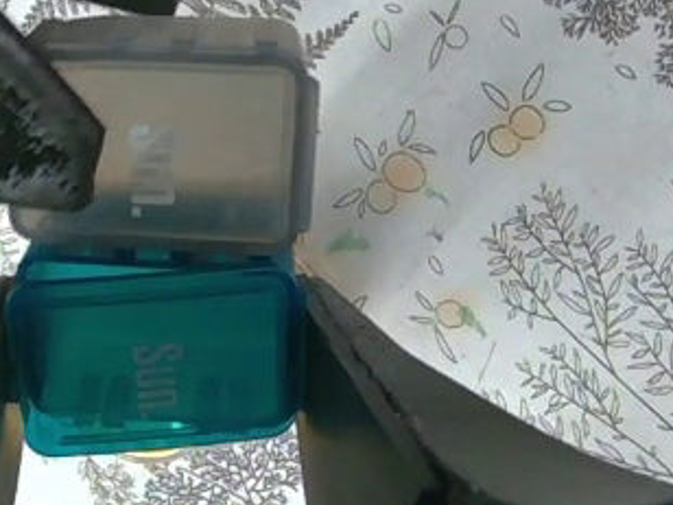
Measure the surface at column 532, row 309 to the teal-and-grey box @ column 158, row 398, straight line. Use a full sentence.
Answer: The real-world distance between the surface at column 532, row 309 and the teal-and-grey box @ column 158, row 398 is approximately 17.4 centimetres.
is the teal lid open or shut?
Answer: The teal lid looks shut.
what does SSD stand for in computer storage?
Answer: solid-state drive
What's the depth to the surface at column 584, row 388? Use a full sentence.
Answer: From the look of it, the surface at column 584, row 388 is 28.0 centimetres from the camera.
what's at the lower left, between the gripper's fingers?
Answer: a translucent teal plastic compartment
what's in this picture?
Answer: A wrist-camera view of a gripper around a small plastic case with one grey and one teal section, both marked "Sun.", over a white surface printed with plants and orange fruit.
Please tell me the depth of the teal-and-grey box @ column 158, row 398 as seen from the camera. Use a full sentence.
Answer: The teal-and-grey box @ column 158, row 398 has a depth from the camera of 12.5 centimetres.
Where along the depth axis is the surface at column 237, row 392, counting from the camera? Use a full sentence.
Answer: In this image, the depth of the surface at column 237, row 392 is roughly 12.7 centimetres.
